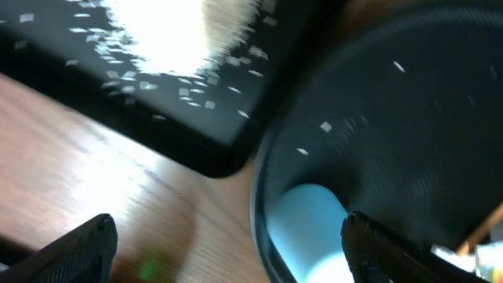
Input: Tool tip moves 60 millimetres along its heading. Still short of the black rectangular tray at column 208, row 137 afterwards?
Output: yes
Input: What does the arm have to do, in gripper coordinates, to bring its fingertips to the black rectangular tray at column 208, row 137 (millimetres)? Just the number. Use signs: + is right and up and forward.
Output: [-19, -41, 144]
